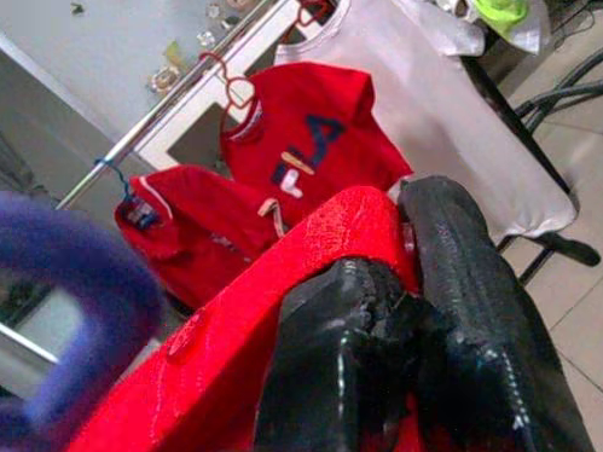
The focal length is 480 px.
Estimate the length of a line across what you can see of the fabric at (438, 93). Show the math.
True span: about 69.3 cm
Edges: (335, 10), (571, 201)
Span in the image = sqrt((571 - 335)^2 + (201 - 10)^2) = 304 px
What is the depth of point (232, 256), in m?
1.013
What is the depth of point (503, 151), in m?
1.068
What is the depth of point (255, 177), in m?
1.075
